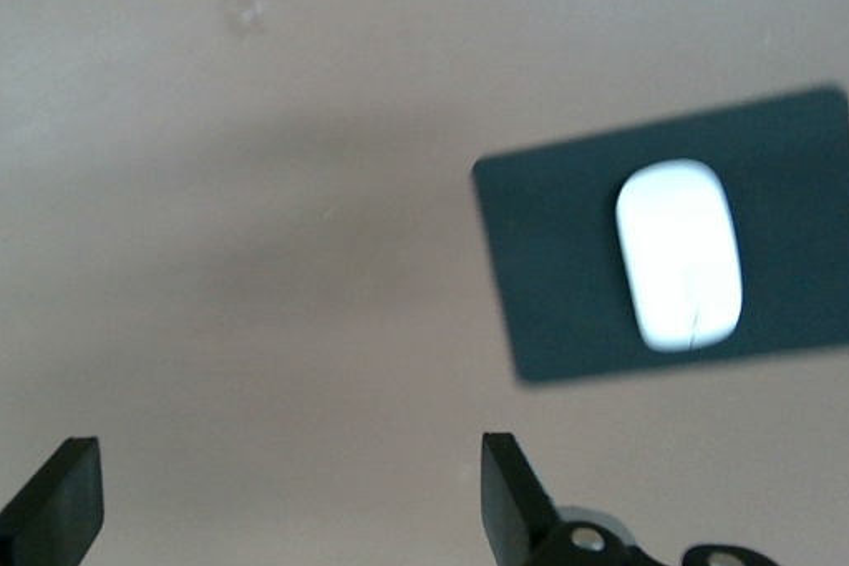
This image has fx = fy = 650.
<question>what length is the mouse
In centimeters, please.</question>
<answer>11.5</answer>
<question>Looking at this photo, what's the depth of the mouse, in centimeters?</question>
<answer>36.7</answer>
